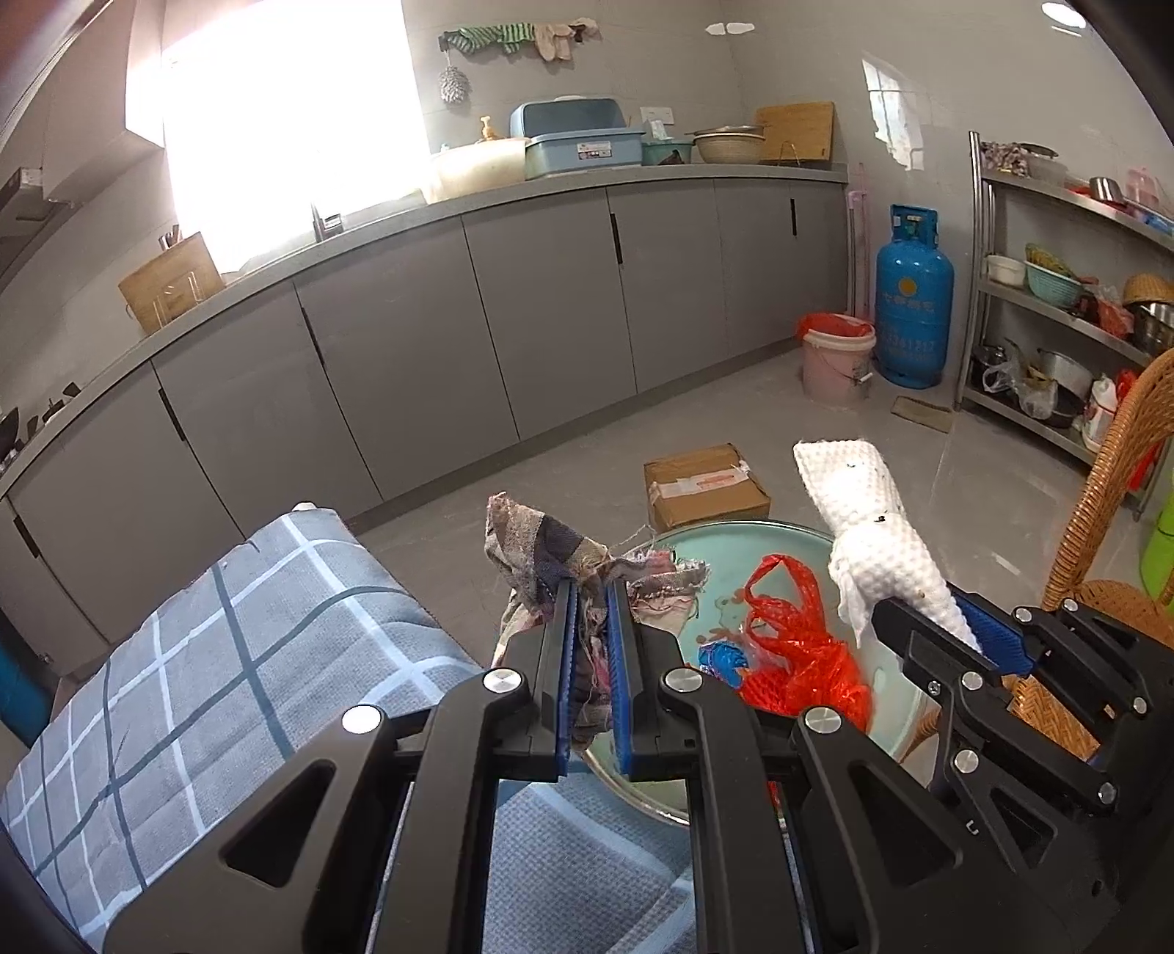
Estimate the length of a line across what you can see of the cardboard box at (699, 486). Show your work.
Actual size ≈ 21.8 cm
Edges: (647, 494), (755, 479)
Size in pixels = √((755 − 647)² + (494 − 479)²) = 109 px
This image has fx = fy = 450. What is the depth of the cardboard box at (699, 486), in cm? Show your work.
Distance from the camera = focal length × actual size / size in pixels = 450 × 21.8 / 109 = 90.0 cm
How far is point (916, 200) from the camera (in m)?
1.129
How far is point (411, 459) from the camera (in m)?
1.151
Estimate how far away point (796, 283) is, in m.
1.522
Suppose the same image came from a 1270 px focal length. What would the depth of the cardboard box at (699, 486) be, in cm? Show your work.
Distance from the camera = focal length × actual size / size in pixels = 1270 × 21.8 / 109 = 254.0 cm
